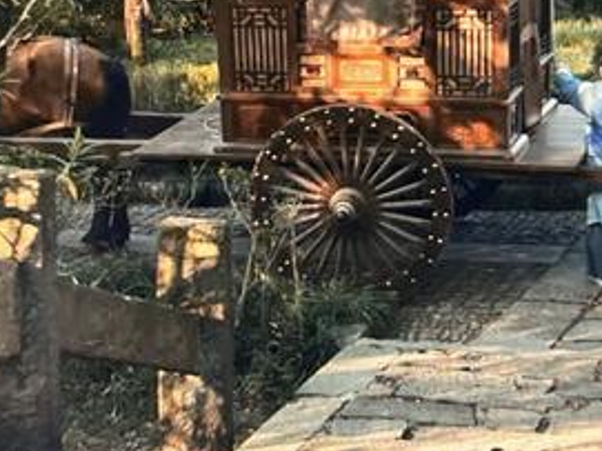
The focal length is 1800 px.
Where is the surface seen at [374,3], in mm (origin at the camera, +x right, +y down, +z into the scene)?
(444, -1347, 10856)

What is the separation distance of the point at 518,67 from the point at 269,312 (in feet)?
8.10

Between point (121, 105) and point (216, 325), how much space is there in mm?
6014

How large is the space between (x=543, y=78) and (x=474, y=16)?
5.43 ft

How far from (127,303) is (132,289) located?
4.82 meters

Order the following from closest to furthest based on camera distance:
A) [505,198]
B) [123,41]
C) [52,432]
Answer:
[52,432]
[505,198]
[123,41]

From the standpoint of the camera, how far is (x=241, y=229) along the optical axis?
39.9 feet

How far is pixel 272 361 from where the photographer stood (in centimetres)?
960

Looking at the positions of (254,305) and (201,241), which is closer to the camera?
(201,241)

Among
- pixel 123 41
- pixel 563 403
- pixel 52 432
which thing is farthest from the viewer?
pixel 123 41

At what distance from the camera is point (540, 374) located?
9.05 metres

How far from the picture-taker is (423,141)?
35.0 feet

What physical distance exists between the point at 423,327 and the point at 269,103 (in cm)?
178

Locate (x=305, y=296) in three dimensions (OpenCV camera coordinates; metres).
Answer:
(0.03, 0.40, 10.08)

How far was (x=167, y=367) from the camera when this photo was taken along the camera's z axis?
6.23m

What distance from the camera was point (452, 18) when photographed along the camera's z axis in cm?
1075

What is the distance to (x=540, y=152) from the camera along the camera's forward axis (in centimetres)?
1128

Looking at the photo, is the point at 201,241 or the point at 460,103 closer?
the point at 201,241

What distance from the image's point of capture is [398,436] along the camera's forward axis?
812 centimetres

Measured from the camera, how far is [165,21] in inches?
810

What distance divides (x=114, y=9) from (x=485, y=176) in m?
10.9

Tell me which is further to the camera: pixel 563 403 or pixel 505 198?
pixel 505 198

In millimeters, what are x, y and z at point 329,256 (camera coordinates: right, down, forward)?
(177, 190, 11029)
